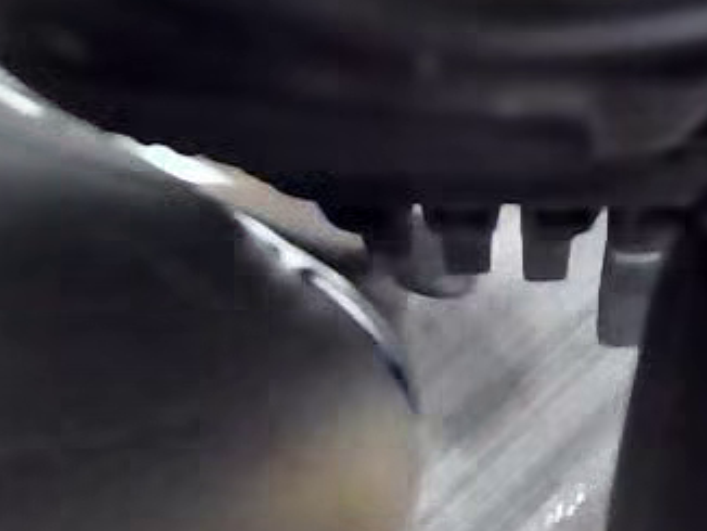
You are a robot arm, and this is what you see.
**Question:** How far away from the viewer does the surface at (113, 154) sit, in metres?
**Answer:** 0.117 m

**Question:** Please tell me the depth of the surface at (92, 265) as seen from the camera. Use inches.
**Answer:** 3.8 in

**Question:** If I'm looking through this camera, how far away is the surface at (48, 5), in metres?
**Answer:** 0.056 m

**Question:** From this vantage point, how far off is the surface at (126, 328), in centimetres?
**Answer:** 10.2 cm

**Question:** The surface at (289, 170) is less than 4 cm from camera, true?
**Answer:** No

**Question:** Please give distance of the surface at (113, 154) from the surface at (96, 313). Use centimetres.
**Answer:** 3.1 cm

